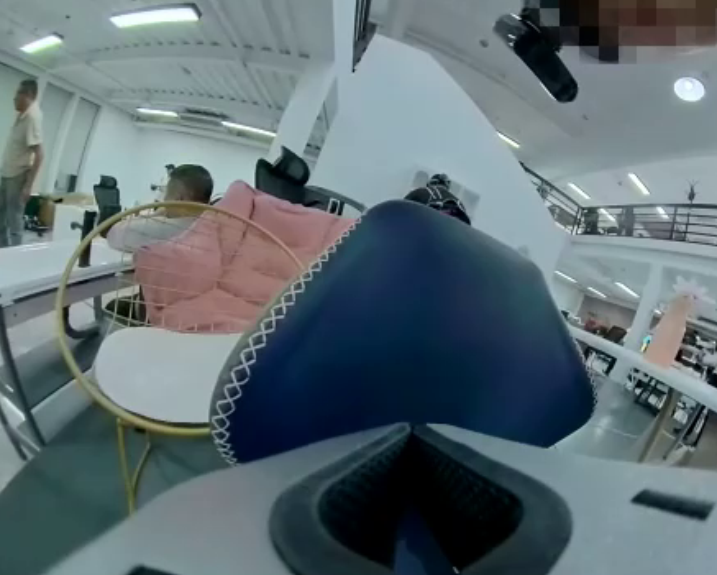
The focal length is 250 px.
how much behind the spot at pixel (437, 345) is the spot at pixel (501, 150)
About 2.75m.
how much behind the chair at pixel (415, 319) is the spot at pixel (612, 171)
About 4.57m.
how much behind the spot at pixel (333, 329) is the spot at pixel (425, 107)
About 2.61m.
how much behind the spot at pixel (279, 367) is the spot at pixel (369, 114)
About 2.63m.
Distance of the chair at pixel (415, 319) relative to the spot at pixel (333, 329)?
About 0.07m.
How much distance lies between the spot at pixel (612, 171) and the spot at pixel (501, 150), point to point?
About 6.13m.
